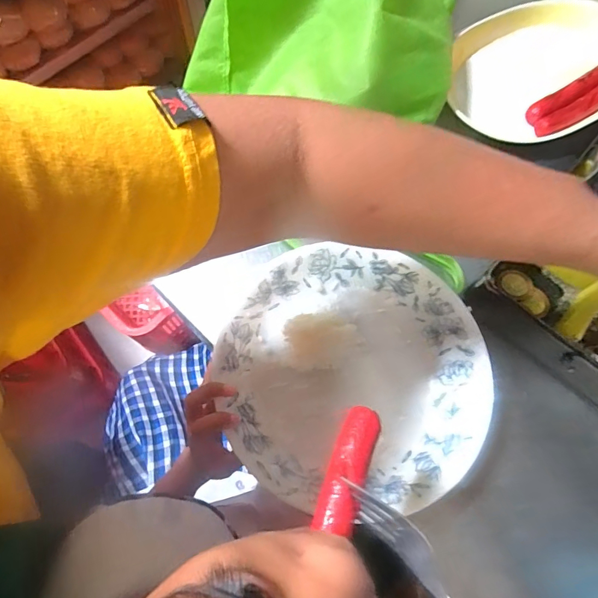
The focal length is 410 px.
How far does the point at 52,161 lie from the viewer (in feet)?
0.410

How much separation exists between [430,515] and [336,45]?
1.286 ft

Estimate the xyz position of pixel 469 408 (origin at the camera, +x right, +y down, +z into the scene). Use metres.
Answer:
(0.128, 0.083, 0.329)

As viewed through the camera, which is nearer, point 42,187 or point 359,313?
point 42,187

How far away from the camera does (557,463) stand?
353mm

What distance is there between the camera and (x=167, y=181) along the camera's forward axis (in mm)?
153

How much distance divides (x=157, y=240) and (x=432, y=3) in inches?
15.23

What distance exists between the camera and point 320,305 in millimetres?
377

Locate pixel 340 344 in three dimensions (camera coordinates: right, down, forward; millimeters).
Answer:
(33, 37, 341)

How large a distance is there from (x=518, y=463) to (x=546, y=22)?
452 mm

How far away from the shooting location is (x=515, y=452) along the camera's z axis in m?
0.351

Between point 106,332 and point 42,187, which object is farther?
point 106,332

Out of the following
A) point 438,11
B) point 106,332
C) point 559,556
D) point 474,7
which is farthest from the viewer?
point 106,332

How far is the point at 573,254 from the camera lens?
0.239 meters

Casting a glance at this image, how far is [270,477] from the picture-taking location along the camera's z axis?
30.4cm

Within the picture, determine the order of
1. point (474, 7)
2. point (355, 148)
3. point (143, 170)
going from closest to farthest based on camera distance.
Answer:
point (143, 170) → point (355, 148) → point (474, 7)

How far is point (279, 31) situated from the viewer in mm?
378

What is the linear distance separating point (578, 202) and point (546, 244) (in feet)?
0.089

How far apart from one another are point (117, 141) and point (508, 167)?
194 millimetres

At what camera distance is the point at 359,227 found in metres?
0.229

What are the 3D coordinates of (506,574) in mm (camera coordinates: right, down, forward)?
(152, 204, 328)

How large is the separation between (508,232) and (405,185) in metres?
0.065
